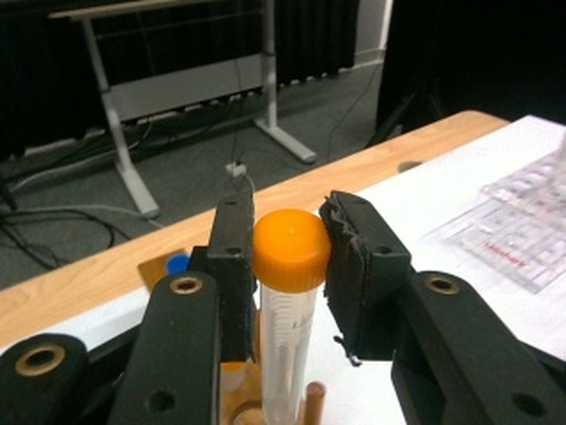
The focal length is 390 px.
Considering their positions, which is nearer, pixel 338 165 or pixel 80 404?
pixel 80 404

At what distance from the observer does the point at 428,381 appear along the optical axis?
2.74 inches

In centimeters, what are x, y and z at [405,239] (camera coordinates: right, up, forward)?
(12.9, -2.9, 41.5)

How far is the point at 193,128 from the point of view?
79.47 inches

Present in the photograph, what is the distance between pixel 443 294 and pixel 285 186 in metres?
0.466

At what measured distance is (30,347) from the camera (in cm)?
5.6

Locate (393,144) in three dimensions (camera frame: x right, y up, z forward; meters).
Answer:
(0.175, 0.109, 0.626)

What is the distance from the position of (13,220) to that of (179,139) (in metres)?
0.842

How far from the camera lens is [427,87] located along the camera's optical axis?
156.0 cm

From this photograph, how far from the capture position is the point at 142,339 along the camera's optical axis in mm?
55

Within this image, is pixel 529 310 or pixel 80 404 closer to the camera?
pixel 80 404

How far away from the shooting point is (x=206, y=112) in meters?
2.181

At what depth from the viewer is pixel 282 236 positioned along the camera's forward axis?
88 millimetres

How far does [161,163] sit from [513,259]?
5.346ft

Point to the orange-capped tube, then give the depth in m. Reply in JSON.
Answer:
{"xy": [287, 301], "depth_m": 0.093}

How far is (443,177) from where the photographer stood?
0.510 m

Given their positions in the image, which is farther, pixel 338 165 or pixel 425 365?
pixel 338 165

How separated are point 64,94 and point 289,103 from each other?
3.985 ft
